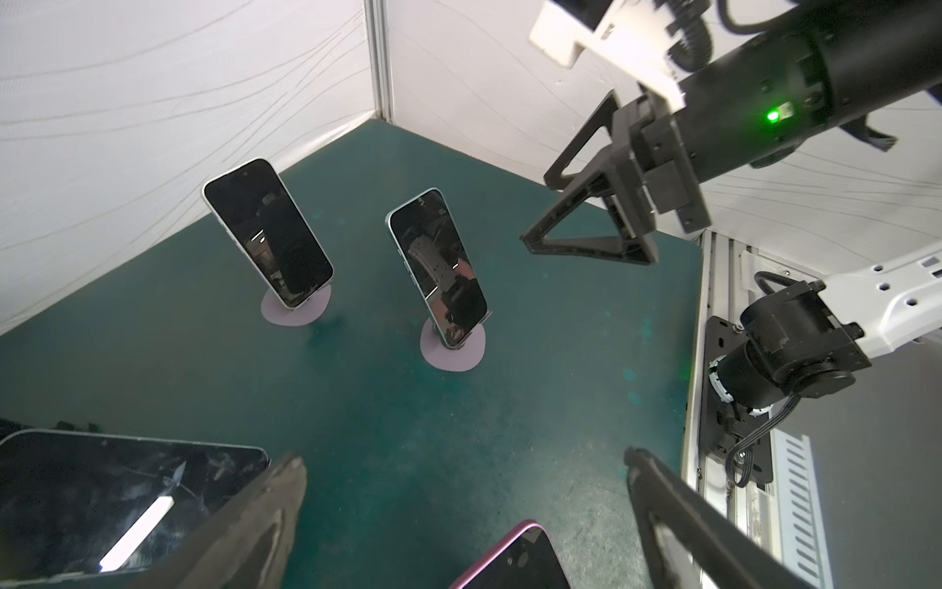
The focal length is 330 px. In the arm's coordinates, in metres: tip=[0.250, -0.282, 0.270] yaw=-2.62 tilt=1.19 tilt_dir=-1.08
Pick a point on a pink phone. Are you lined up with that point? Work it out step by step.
Pink phone: pixel (521, 563)
Going straight down, the gripper lands at: (438, 555)
Gap right in the picture ≈ 0.045 m
Gap up in the picture ≈ -0.012 m
Picture right, in the arm's axes = (cos(yaw), sin(yaw)) = (cos(-2.62), sin(-2.62)) = (-0.867, -0.498)
Picture up, in the arm's axes = (-sin(yaw), cos(yaw)) = (0.498, -0.867)
Move = gap right * picture right + gap up * picture up = 0.045 * (-0.867, -0.498) + (-0.012) * (0.498, -0.867) = (-0.045, -0.012) m
Goal = tip + move = (0.250, -0.282) + (-0.045, -0.012) = (0.205, -0.294) m
Length of the move = sqrt((-0.045)^2 + (-0.012)^2) = 0.047 m
Lined up (within 0.02 m)? 0.047 >= 0.02, so no
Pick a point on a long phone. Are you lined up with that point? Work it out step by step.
Long phone: pixel (247, 197)
Going straight down, the gripper lands at: (438, 555)
Gap right in the picture ≈ -0.204 m
Gap up in the picture ≈ 0.252 m
Picture right, in the arm's axes = (cos(yaw), sin(yaw)) = (cos(-2.62), sin(-2.62)) = (-0.867, -0.498)
Picture up, in the arm's axes = (-sin(yaw), cos(yaw)) = (0.498, -0.867)
Move = gap right * picture right + gap up * picture up = -0.204 * (-0.867, -0.498) + 0.252 * (0.498, -0.867) = (0.302, -0.117) m
Goal = tip + move = (0.250, -0.282) + (0.302, -0.117) = (0.552, -0.399) m
Length of the move = sqrt(0.302^2 + (-0.117)^2) = 0.324 m
Lined up (within 0.02 m)? 0.324 >= 0.02, so no
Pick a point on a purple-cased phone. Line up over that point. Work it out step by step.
Purple-cased phone: pixel (528, 524)
Going straight down, the gripper lands at: (438, 555)
Gap right in the picture ≈ 0.050 m
Gap up in the picture ≈ 0.006 m
Picture right, in the arm's axes = (cos(yaw), sin(yaw)) = (cos(-2.62), sin(-2.62)) = (-0.867, -0.498)
Picture up, in the arm's axes = (-sin(yaw), cos(yaw)) = (0.498, -0.867)
Move = gap right * picture right + gap up * picture up = 0.050 * (-0.867, -0.498) + 0.006 * (0.498, -0.867) = (-0.040, -0.030) m
Goal = tip + move = (0.250, -0.282) + (-0.040, -0.030) = (0.210, -0.312) m
Length of the move = sqrt((-0.040)^2 + (-0.030)^2) = 0.050 m
Lined up already (within 0.02 m)? 0.050 >= 0.02, so no
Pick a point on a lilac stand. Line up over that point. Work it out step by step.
Lilac stand: pixel (456, 361)
Going straight down, the gripper lands at: (438, 555)
Gap right in the picture ≈ 0.014 m
Gap up in the picture ≈ 0.177 m
Picture right, in the arm's axes = (cos(yaw), sin(yaw)) = (cos(-2.62), sin(-2.62)) = (-0.867, -0.498)
Picture up, in the arm's axes = (-sin(yaw), cos(yaw)) = (0.498, -0.867)
Move = gap right * picture right + gap up * picture up = 0.014 * (-0.867, -0.498) + 0.177 * (0.498, -0.867) = (0.076, -0.160) m
Goal = tip + move = (0.250, -0.282) + (0.076, -0.160) = (0.326, -0.442) m
Length of the move = sqrt(0.076^2 + (-0.160)^2) = 0.177 m
Lined up already (within 0.02 m)? 0.177 >= 0.02, so no
